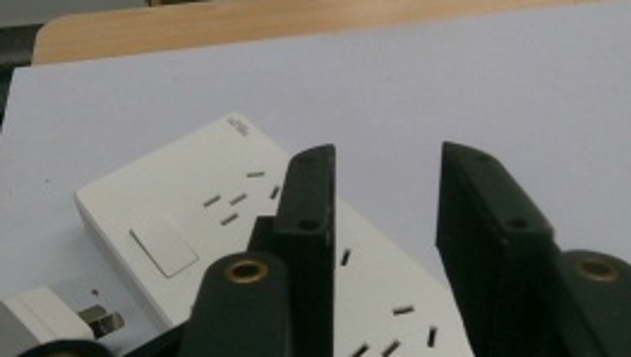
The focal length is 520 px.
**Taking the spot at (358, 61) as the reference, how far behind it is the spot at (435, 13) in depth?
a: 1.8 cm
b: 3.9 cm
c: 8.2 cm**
c: 8.2 cm

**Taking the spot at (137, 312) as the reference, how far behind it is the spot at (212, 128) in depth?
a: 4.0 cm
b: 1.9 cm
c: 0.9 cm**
a: 4.0 cm

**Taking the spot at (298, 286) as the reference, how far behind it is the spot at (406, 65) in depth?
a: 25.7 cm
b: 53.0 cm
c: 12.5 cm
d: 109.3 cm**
a: 25.7 cm

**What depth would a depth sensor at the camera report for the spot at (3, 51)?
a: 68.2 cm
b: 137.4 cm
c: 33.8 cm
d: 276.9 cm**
b: 137.4 cm

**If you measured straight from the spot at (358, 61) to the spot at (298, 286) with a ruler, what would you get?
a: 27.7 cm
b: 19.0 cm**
a: 27.7 cm

